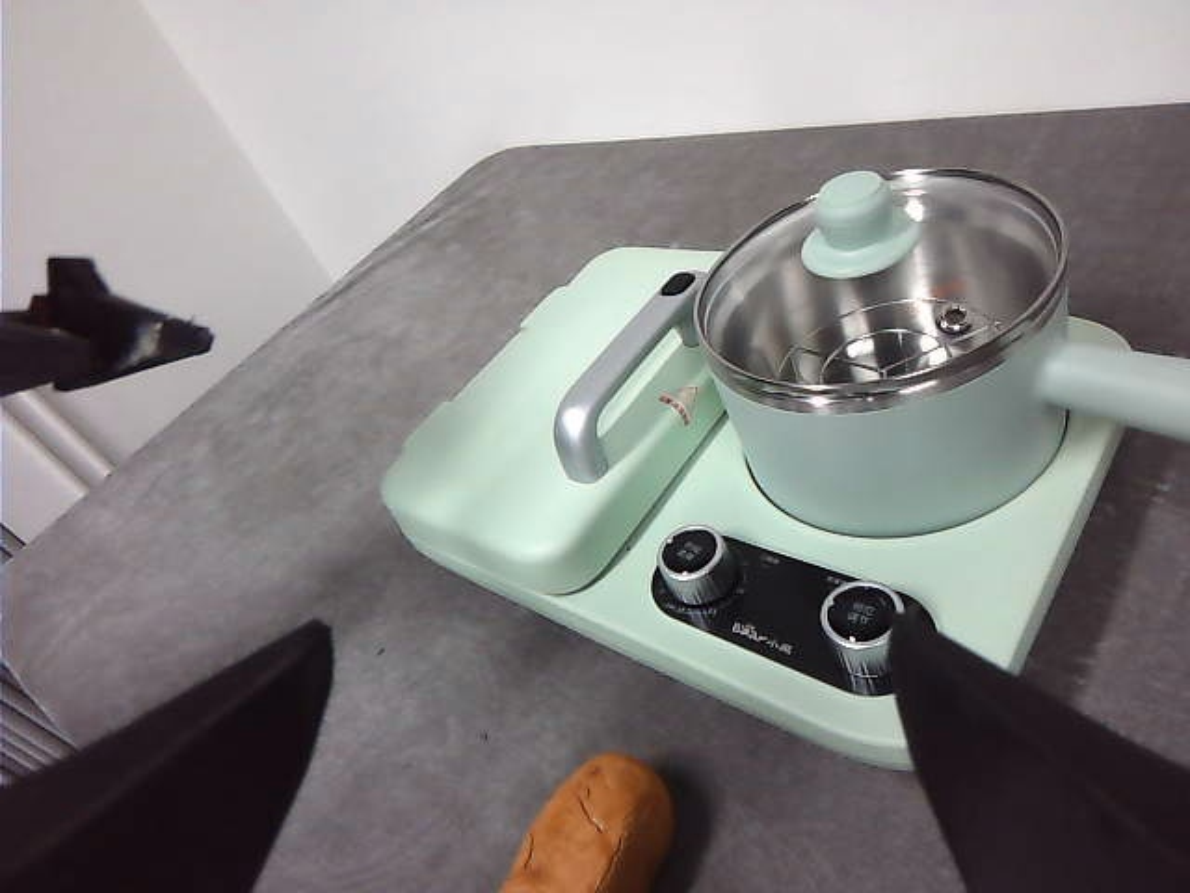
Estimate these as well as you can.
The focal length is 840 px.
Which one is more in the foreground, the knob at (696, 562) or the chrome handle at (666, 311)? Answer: The knob
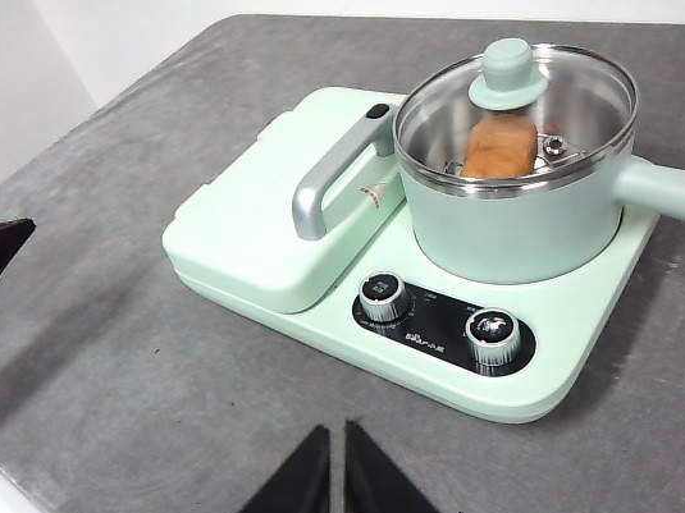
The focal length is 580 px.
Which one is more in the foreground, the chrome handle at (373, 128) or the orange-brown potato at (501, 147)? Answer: The orange-brown potato
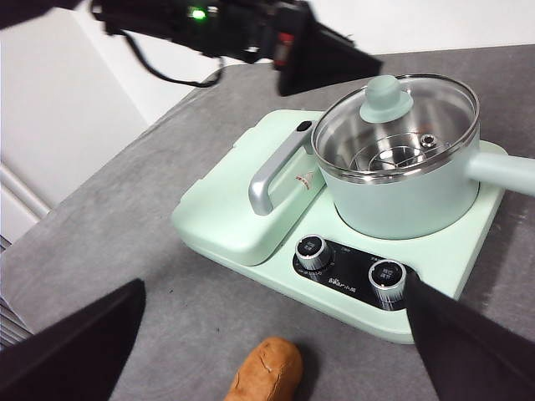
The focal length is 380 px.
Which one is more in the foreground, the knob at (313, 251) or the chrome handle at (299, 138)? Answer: The knob
